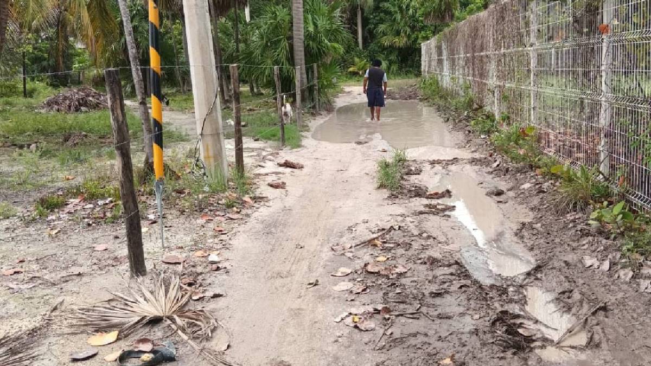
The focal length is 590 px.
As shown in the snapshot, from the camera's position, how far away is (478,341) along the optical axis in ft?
12.2

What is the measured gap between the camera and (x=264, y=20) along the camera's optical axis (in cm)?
1831

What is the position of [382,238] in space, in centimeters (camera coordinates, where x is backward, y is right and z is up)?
(-580, 56, -54)

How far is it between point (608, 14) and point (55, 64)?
111 feet

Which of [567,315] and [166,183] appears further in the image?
[166,183]

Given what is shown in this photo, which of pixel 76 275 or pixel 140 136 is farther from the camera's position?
pixel 140 136

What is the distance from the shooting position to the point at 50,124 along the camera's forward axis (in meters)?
15.8

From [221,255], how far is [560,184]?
152 inches

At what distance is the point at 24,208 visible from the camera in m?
7.12

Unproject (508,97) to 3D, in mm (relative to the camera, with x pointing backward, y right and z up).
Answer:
(-10227, 3155, 1472)

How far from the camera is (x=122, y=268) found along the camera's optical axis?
5.14 m

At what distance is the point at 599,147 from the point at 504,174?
82.3 inches

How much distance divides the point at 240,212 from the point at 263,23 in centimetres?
1252

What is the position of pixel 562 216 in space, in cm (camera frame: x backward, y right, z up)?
(-602, 241, -34)

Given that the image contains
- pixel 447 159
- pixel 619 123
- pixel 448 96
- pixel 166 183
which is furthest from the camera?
pixel 448 96

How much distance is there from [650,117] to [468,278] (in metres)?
2.04

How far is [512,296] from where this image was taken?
14.6ft

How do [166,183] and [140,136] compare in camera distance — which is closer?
[166,183]

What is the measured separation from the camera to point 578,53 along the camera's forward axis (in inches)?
266

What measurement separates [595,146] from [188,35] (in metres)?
5.02

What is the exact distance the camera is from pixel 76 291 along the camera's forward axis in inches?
184

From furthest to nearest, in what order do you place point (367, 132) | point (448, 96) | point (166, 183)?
point (448, 96) → point (367, 132) → point (166, 183)

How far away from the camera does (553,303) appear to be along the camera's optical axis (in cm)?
434
